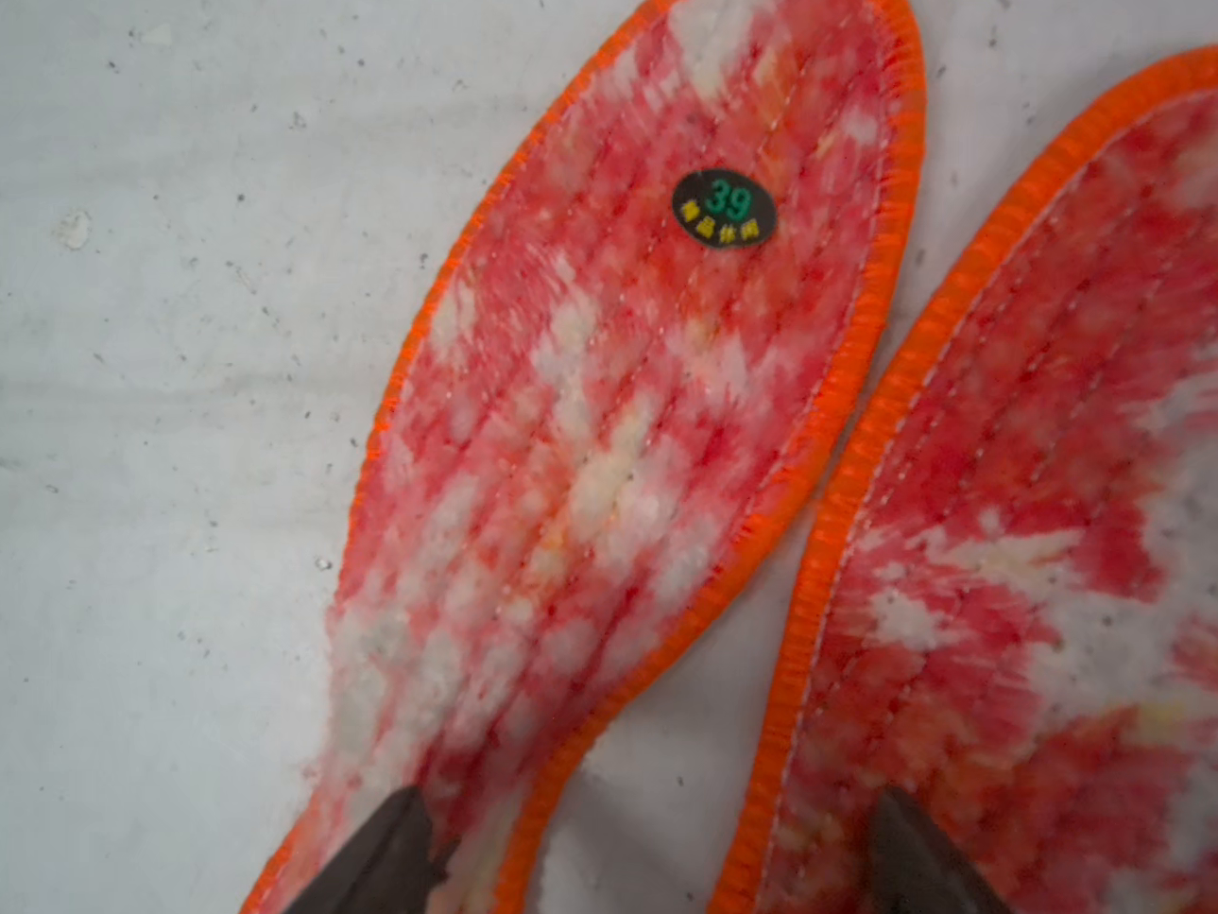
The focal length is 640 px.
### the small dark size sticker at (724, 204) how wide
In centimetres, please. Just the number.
1.7

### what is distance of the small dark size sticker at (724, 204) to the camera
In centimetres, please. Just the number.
10.7

